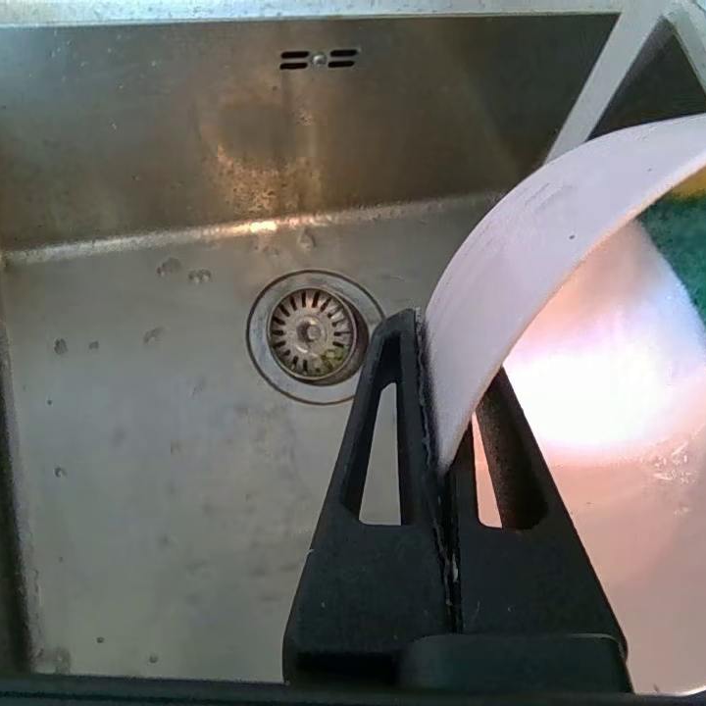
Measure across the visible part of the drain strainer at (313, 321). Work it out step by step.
True size: about 11.2 cm
Edges: (286, 393), (332, 273)
Size in the image = sqrt((332 - 286)^2 + (393 - 273)^2) = 129 px
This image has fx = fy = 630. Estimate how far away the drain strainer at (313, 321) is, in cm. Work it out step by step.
Depth = focal length * true size / size in the image = 630 * 11.2 / 129 = 54.7 cm
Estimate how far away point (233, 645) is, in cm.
43.7
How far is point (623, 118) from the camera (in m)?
0.484
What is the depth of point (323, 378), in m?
0.522
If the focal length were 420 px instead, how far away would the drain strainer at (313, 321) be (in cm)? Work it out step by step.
Depth = focal length * true size / size in the image = 420 * 11.2 / 129 = 36.5 cm
